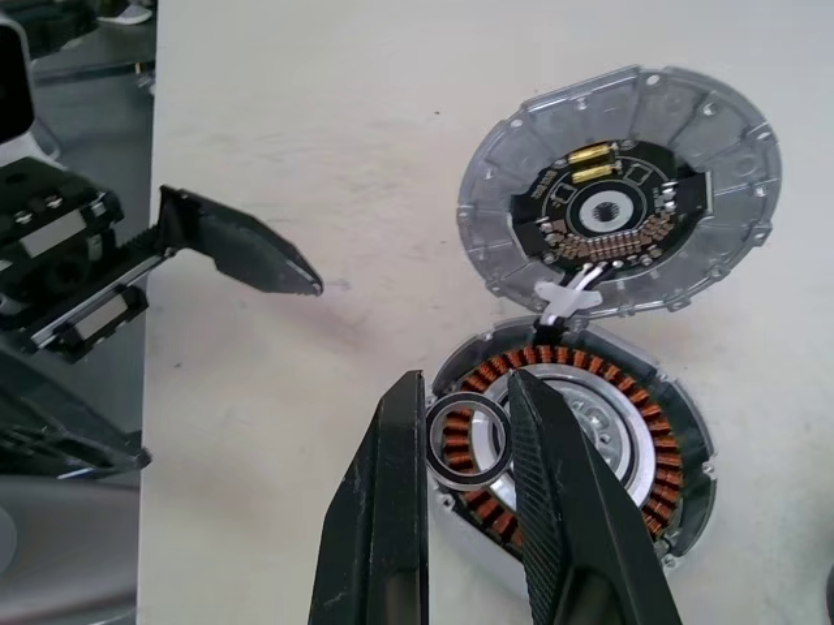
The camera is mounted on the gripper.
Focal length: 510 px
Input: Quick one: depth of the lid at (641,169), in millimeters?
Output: 147 millimeters
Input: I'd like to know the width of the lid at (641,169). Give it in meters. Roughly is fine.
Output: 0.09 meters
